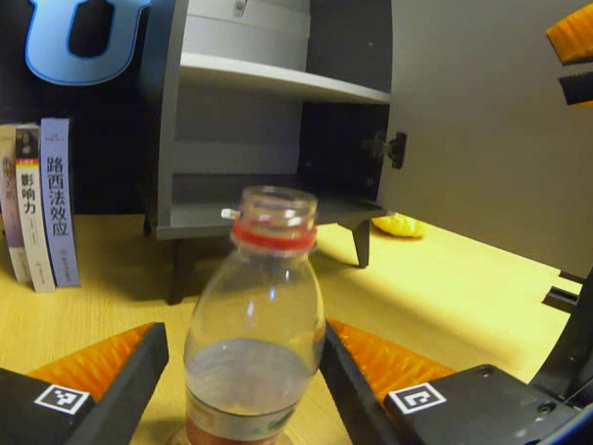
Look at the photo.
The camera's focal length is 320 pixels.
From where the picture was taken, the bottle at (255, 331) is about 11.4 cm away.
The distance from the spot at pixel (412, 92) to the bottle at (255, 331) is 46.8 cm.
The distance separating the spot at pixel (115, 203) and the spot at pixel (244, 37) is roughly 53.2 cm.
